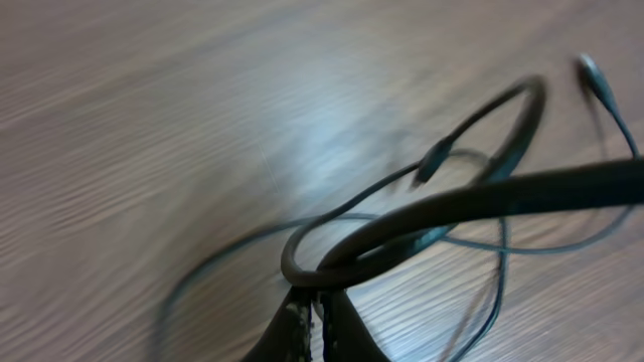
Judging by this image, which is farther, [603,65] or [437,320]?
[603,65]

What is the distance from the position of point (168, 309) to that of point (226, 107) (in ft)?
0.512

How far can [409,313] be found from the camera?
25.5cm

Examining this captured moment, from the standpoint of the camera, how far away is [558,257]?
270 millimetres

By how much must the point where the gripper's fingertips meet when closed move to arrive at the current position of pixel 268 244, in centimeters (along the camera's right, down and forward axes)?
(-4.1, 1.4, 15.2)

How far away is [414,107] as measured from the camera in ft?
0.861

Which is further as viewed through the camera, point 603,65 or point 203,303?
point 603,65

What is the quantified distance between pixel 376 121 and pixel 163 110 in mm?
163

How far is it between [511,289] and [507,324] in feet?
0.094

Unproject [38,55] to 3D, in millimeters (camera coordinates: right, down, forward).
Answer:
(-208, -92, 237)

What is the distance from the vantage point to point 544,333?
266 mm

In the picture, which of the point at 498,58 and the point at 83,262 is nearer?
the point at 83,262

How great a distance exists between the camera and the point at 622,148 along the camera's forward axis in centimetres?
27.9

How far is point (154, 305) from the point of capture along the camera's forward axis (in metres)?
0.237

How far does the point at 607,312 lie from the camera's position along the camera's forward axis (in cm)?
27.2

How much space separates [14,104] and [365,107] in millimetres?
258

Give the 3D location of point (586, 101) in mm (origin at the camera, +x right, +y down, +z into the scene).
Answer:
(226, -69, 278)

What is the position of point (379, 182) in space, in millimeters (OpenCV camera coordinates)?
(45, 1, 257)

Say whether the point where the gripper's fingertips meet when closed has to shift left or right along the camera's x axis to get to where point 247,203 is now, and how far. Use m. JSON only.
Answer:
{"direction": "left", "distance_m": 0.056}

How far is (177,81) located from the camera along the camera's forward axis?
0.246 meters

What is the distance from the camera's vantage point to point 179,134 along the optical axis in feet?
0.801

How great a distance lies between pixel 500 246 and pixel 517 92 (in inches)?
5.12

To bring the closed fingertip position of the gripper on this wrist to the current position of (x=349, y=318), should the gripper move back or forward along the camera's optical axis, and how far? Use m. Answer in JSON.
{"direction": "back", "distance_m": 0.026}

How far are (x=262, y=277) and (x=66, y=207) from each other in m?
0.150

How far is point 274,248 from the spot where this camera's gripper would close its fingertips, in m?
0.157
